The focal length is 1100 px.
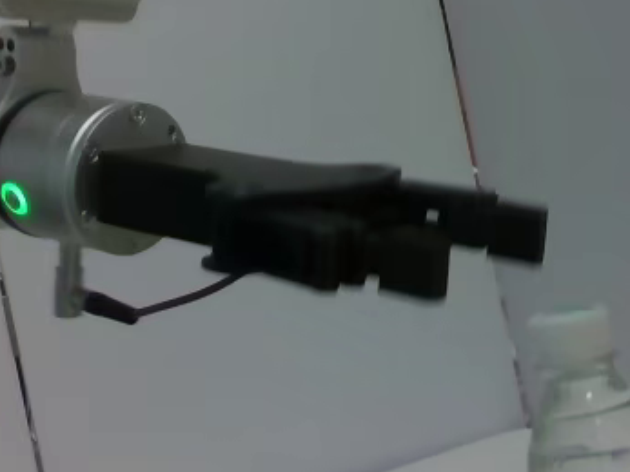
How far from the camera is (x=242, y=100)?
35.49 inches

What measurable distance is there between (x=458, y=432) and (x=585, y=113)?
316 mm

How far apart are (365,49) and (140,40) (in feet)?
0.63

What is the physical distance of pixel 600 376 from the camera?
0.42m

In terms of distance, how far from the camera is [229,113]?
89.8cm

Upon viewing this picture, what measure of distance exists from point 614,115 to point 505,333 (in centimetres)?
27.7

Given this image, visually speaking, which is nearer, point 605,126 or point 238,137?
point 605,126

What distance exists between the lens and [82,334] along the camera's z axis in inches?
34.09

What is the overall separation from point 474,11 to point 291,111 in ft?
0.58

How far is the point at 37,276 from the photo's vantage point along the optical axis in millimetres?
855

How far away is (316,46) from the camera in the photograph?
0.92 meters

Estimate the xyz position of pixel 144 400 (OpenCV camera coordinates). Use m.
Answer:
(-0.132, 0.127, 0.881)

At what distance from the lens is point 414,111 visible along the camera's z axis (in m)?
0.95

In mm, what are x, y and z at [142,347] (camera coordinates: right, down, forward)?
(-134, 87, 881)

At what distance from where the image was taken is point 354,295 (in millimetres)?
936

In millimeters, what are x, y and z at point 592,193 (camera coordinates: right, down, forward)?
(209, -32, 817)

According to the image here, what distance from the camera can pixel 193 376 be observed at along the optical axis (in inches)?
35.14

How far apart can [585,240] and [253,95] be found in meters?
0.29

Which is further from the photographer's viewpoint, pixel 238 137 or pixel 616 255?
pixel 238 137

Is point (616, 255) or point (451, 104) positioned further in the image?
point (451, 104)

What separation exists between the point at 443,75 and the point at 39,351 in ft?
1.34
